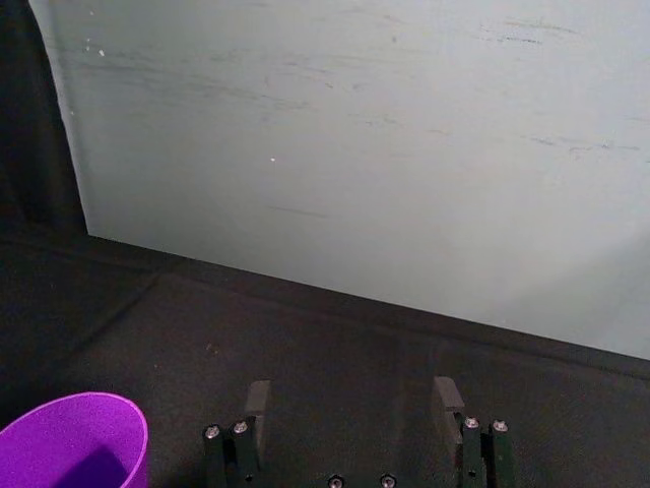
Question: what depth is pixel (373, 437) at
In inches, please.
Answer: The distance between the lens and pixel (373, 437) is 11.2 in.

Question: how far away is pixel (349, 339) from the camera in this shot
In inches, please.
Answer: Pixel (349, 339) has a depth from the camera of 14.6 in.

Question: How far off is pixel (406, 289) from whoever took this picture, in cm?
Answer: In camera coordinates, pixel (406, 289) has a depth of 75.6 cm.

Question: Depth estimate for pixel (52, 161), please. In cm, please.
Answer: Relative to the camera, pixel (52, 161) sits at a depth of 75.0 cm.

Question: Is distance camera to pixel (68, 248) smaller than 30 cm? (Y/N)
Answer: N

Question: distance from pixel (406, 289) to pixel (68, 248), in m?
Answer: Measured in 3D, the distance from pixel (406, 289) to pixel (68, 248) is 0.547 m.

